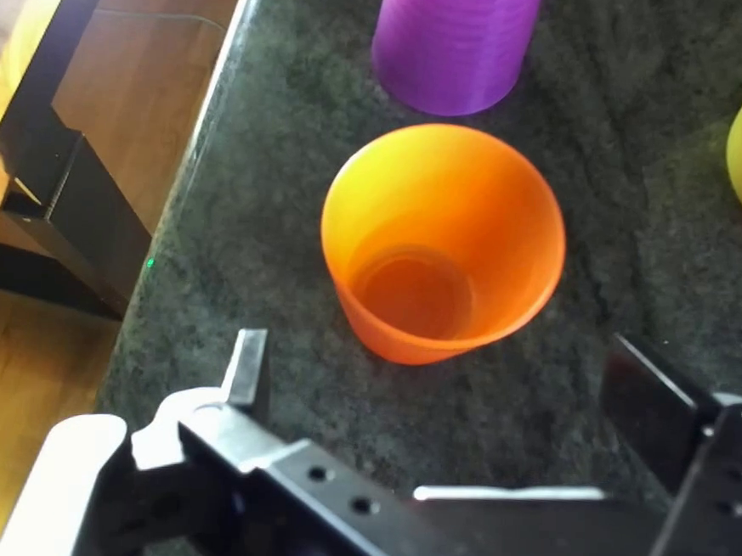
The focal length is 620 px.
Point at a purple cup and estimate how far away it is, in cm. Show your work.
Location: (453, 53)
Endpoints: (371, 49), (526, 49)
Span in the image = 526 - 371 = 155 px
True span ~ 7.4 cm
Depth = focal length * true span / span in the image = 620 * 7.4 / 155 = 29.6 cm
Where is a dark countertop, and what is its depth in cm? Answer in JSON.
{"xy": [249, 254], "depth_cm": 28.6}
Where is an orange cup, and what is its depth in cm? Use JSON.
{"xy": [443, 245], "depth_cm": 27.5}
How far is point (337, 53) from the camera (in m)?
0.320
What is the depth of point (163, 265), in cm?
28.5
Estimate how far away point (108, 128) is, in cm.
133.2
